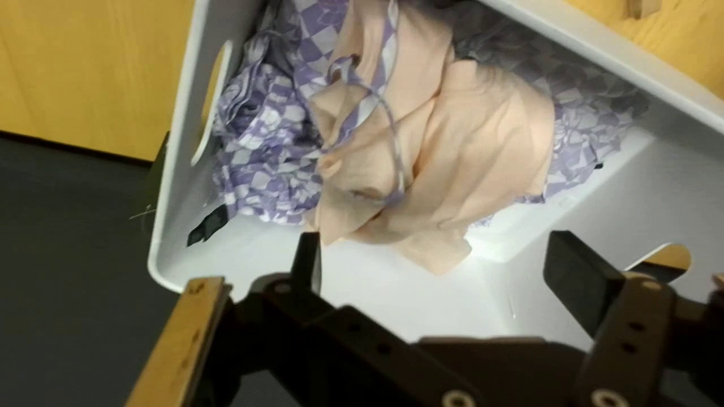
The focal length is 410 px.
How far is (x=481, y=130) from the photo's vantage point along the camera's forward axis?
22.4 centimetres

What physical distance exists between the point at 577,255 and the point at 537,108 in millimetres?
113

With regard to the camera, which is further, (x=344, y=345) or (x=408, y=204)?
(x=408, y=204)

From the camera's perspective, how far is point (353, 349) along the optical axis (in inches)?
3.32

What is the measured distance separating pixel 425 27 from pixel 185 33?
0.248m

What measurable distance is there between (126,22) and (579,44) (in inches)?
14.24

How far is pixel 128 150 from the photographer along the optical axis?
18.08 inches

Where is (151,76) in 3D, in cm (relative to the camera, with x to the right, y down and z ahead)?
(-20.1, -12.3, 39.6)

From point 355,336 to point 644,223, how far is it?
0.363 m

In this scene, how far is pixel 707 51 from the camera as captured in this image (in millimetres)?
325

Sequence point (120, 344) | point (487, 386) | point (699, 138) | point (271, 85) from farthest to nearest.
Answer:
point (120, 344)
point (699, 138)
point (271, 85)
point (487, 386)

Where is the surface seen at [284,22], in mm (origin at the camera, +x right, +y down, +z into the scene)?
(-55, -129, 294)

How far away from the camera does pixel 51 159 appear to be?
1.536 feet

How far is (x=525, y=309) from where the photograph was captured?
0.451 metres

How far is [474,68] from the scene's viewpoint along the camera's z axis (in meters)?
0.218

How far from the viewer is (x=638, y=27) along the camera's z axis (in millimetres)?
318

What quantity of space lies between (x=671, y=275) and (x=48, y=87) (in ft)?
2.257

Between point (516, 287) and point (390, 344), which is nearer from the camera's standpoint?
point (390, 344)

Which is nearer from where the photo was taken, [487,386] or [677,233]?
[487,386]

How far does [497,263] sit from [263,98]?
34.6 cm

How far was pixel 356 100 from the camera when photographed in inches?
9.03

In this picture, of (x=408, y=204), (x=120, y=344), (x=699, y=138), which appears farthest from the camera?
(x=120, y=344)

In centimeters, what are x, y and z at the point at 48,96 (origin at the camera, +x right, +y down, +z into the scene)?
(-31.8, -11.0, 42.2)
